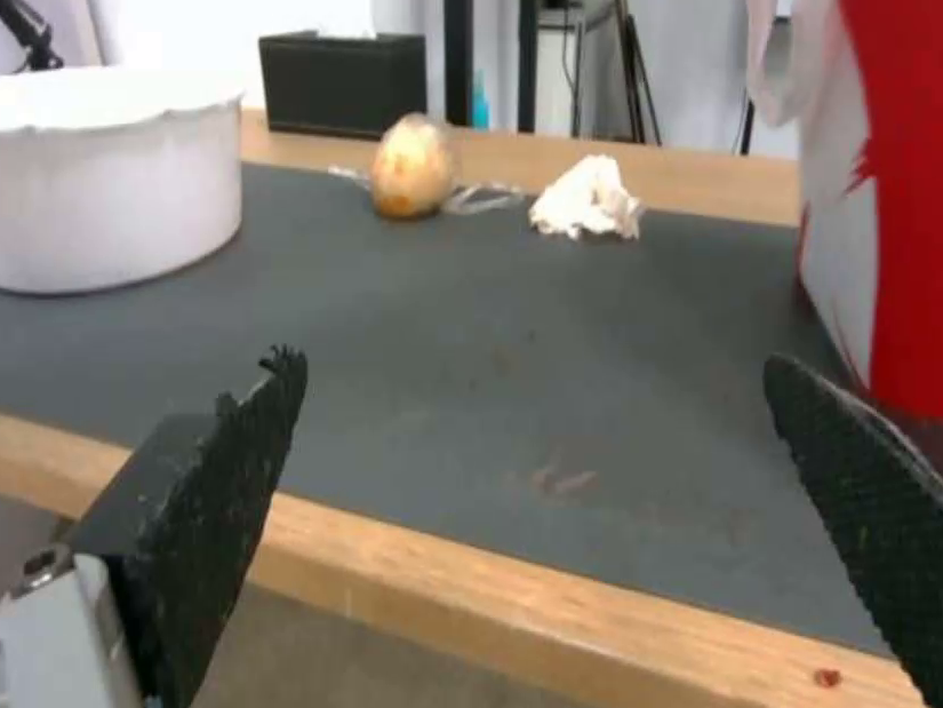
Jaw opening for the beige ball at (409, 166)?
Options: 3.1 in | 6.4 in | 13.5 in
3.1 in
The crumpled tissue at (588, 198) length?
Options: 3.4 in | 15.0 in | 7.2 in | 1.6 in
3.4 in
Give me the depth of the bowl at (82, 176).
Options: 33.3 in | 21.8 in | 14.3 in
14.3 in
